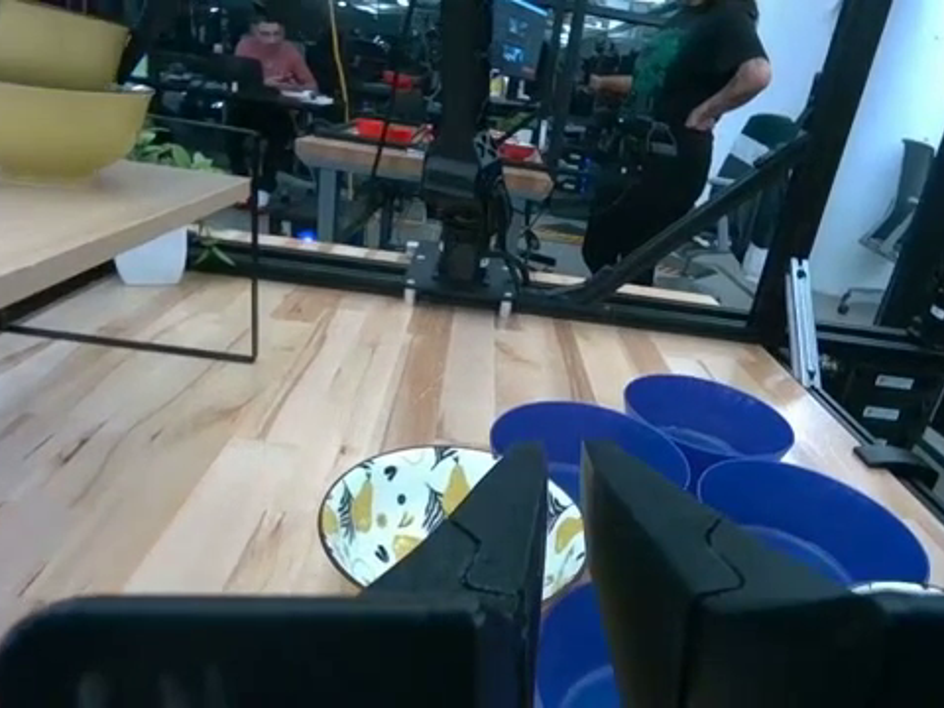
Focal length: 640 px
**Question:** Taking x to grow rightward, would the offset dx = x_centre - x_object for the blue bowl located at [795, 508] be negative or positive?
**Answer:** negative

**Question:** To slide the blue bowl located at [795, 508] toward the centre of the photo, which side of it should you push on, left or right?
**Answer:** right

